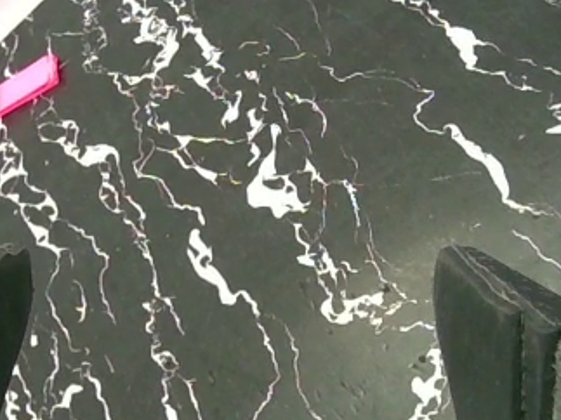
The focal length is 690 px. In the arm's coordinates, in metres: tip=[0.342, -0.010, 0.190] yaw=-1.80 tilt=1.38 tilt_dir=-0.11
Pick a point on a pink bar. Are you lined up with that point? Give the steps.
Pink bar: pixel (33, 80)
Spot straight below the gripper: (451, 384)
Offset right in the picture ≈ -0.271 m
Offset up in the picture ≈ 0.240 m
Picture right, in the arm's axes = (cos(yaw), sin(yaw)) = (cos(-1.80), sin(-1.80)) = (-0.227, -0.974)
Picture up, in the arm's axes = (-sin(yaw), cos(yaw)) = (0.974, -0.227)
Move = offset right · picture right + offset up · picture up = -0.271 · (-0.227, -0.974) + 0.240 · (0.974, -0.227) = (0.295, 0.209) m
Goal = tip + move = (0.342, -0.010) + (0.295, 0.209) = (0.637, 0.199) m
Length of the move = √(0.295² + 0.209²) = 0.362 m
Lined up (within 0.02 m)? 0.362 ≥ 0.02, so no
